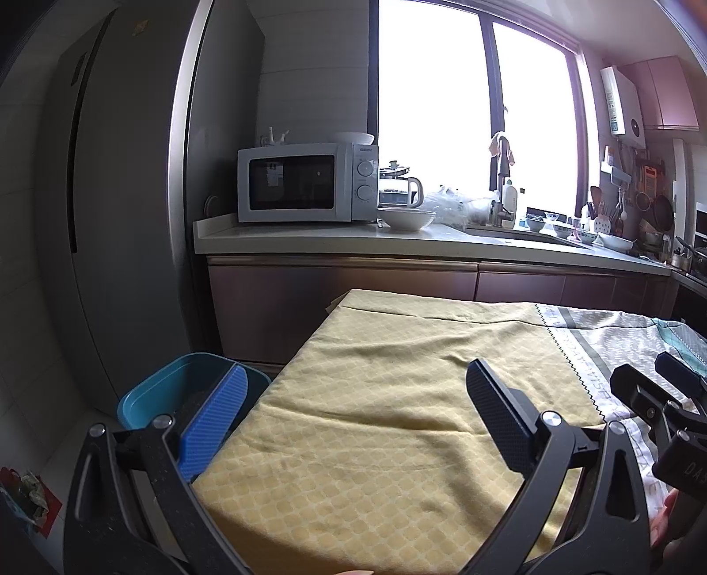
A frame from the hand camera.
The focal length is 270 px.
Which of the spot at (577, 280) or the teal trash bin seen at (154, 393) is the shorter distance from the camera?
teal trash bin seen at (154, 393)

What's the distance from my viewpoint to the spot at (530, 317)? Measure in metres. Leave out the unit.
0.407

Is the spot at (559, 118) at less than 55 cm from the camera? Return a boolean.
False

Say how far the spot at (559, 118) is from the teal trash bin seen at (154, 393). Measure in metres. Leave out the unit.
2.153

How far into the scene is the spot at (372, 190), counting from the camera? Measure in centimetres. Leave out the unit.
80.4

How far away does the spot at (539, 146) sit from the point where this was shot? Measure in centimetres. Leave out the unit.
118.3

